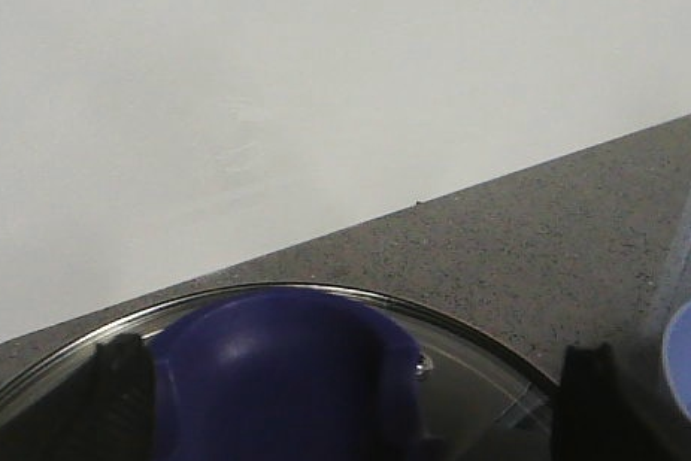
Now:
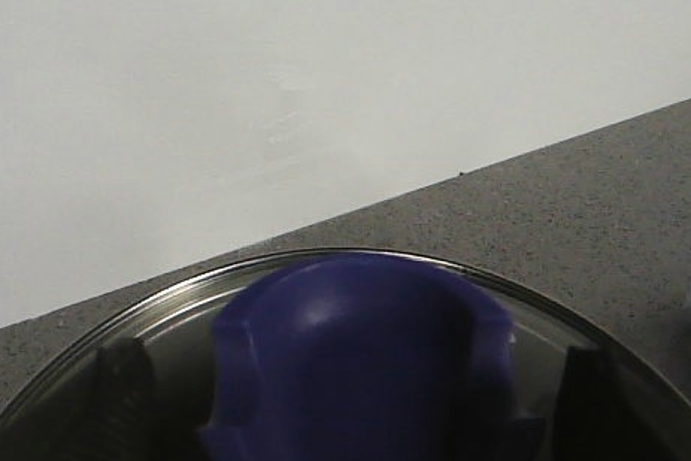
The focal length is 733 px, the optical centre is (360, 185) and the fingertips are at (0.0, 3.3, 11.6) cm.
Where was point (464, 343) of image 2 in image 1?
[375, 372]
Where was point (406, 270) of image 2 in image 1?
[324, 304]
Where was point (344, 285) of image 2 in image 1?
[263, 320]
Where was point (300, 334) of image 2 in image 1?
[220, 369]
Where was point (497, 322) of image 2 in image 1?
[404, 352]
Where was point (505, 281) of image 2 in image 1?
[434, 308]
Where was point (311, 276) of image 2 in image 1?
[232, 313]
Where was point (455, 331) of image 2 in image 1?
[368, 361]
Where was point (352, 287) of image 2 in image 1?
[271, 322]
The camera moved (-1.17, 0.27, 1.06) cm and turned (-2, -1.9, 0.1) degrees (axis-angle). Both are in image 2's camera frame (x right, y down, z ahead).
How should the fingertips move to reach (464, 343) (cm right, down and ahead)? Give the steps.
Match in image 1: (375, 372)
Lens distortion: small
With the camera's turn undone = (375, 372) rotated by (2, 1.9, -0.1) degrees = (399, 345)
Shift in x = 399 - 464 = -65 px
Pixels from centre = 399 - 360 = 39 px
Depth = (focal length * move right - pixels from centre * move ahead) / shift = (733 * (-1.17) - 39 * 1.06) / (-65) = (-857.61 - 41.34) / (-65) = -898.95 / (-65) = 13.8 cm
Right of the camera = (x - centre x) * depth / focal length = (464 - 360) * 13.8 / 733 = 2.0 cm
Down from the camera = (y - centre y) * depth / focal length = (343 - 185) * 13.8 / 733 = 3.0 cm
Offset = (right, down, depth) - fingertips = (2.0, 3.0, 13.8) - (0.0, 3.3, 11.6) = (2.0, -0.3, 2.2) cm
Between the fingers? no
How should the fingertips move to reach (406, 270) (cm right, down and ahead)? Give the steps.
Match in image 1: (324, 304)
Lens distortion: small
With the camera's turn undone = (324, 304) rotated by (2, 1.9, -0.1) degrees = (349, 278)
Shift in x = 349 - 406 = -57 px
Pixels from centre = 349 - 360 = -11 px
Depth = (focal length * move right - pixels from centre * move ahead) / shift = (733 * (-1.17) - (-11) * 1.06) / (-57) = (-857.61 - (-11.66)) / (-57) = -845.95 / (-57) = 14.8 cm
Right of the camera = (x - centre x) * depth / focal length = (406 - 360) * 14.8 / 733 = 0.9 cm
Down from the camera = (y - centre y) * depth / focal length = (270 - 185) * 14.8 / 733 = 1.7 cm
Offset = (right, down, depth) - fingertips = (0.9, 1.7, 14.8) - (0.0, 3.3, 11.6) = (0.9, -1.6, 3.2) cm
Between the fingers? no
